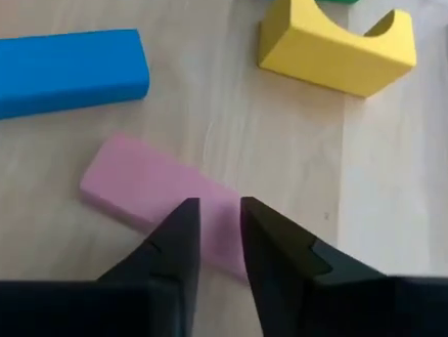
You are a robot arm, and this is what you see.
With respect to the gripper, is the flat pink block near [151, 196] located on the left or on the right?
Left
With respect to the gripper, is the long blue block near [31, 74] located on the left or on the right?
Left
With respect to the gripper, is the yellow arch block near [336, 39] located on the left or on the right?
Right
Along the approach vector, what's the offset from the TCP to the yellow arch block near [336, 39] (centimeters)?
4.5 cm
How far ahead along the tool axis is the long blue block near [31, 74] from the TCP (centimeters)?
1.9 cm
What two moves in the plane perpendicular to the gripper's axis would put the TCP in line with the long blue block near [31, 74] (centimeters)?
Left by 6.3 cm, up by 4.1 cm
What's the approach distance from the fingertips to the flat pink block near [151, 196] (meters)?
0.010 m
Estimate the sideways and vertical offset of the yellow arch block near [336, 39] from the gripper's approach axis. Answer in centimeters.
Right by 5.0 cm, up by 5.2 cm
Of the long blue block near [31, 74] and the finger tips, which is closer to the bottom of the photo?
The finger tips
